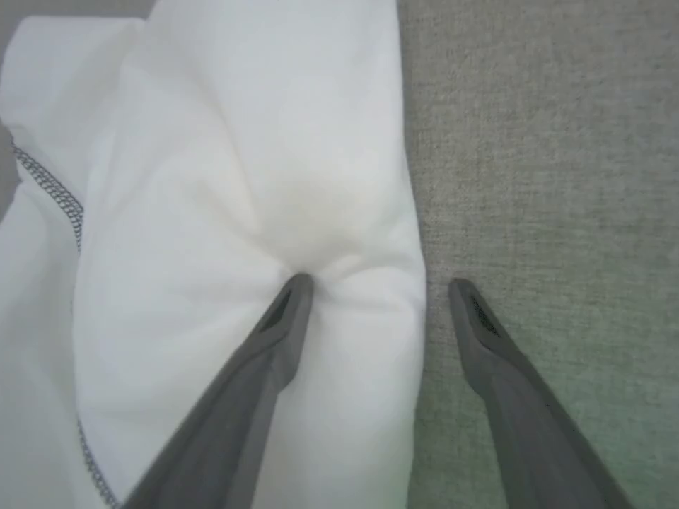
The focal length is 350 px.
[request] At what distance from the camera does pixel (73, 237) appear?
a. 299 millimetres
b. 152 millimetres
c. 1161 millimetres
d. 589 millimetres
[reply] b
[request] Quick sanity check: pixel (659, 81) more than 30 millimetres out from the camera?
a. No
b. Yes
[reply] b
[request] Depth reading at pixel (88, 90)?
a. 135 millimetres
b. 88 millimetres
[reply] a
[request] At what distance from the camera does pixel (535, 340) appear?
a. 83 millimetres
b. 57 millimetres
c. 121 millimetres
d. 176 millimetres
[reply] a
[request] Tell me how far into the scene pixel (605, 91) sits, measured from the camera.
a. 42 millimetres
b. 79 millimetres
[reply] b
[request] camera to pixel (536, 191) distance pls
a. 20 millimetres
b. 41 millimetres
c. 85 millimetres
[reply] c
